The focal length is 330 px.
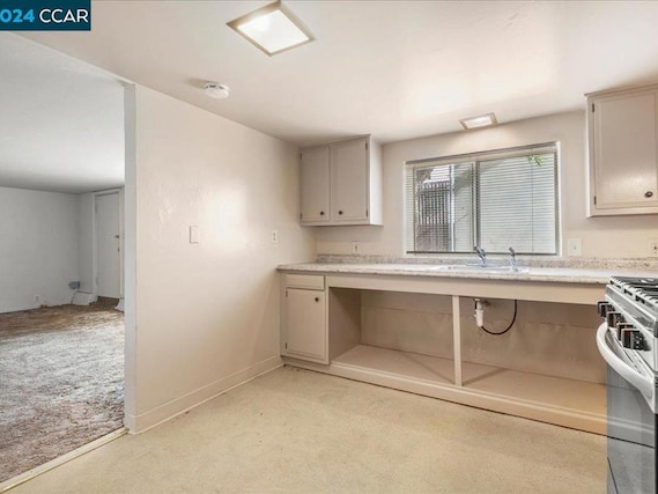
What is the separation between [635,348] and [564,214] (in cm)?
204

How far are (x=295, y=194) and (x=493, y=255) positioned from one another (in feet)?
6.32

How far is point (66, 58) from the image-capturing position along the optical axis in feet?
5.83

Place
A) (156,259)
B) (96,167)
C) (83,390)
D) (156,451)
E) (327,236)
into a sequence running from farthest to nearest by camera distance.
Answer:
(96,167) > (327,236) > (83,390) > (156,259) > (156,451)

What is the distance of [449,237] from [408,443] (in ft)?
5.88

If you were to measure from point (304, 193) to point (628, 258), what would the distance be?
266cm

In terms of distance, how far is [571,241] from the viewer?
2.42m

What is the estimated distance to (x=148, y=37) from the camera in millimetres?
1591

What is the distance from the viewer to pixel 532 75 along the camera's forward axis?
194cm

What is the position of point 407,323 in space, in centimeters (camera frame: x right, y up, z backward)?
(74, -71, -309)

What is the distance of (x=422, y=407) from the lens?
7.30ft

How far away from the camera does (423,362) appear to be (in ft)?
9.14

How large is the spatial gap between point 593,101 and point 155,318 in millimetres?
3152

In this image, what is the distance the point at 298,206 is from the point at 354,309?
3.87 feet

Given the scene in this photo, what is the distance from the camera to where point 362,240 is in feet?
11.1

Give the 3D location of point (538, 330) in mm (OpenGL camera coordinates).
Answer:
(1607, -640, -2510)

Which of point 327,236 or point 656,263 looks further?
point 327,236

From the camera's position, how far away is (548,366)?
97.2 inches

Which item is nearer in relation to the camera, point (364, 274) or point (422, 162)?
point (364, 274)

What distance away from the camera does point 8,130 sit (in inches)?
117

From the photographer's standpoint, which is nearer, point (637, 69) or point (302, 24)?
point (302, 24)

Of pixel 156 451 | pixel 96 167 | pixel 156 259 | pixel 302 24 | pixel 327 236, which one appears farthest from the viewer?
pixel 96 167

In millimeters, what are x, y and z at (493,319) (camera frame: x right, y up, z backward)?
(1348, -598, -2692)
